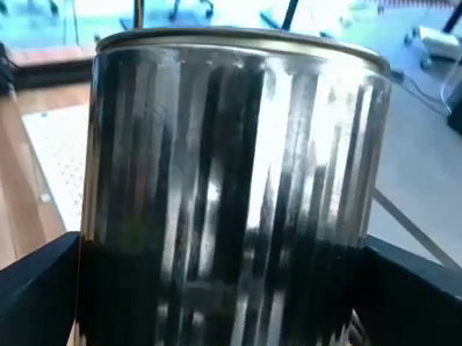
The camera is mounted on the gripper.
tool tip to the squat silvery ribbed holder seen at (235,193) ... 4.4 centimeters
